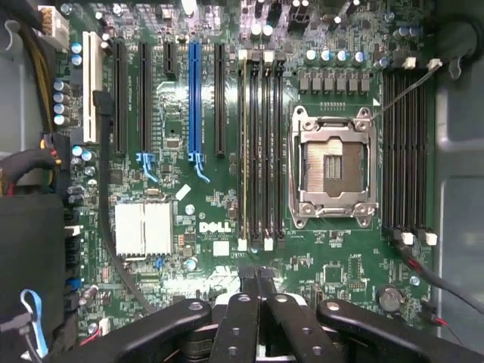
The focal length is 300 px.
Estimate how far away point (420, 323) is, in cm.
26.1
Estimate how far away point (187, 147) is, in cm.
24.9
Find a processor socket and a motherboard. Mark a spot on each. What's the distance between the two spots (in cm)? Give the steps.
Processor socket: at (331, 158), depth ≈ 25.2 cm
Motherboard: at (258, 154), depth ≈ 25.0 cm
Difference across the image ≈ 6.2 cm
Depth difference = 25.2 − 25.0 = 0.2 cm
Distance = √(difference across the image² + depth difference²) = √(6.2² + 0.2²) = 6.2 cm
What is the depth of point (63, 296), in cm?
23.3
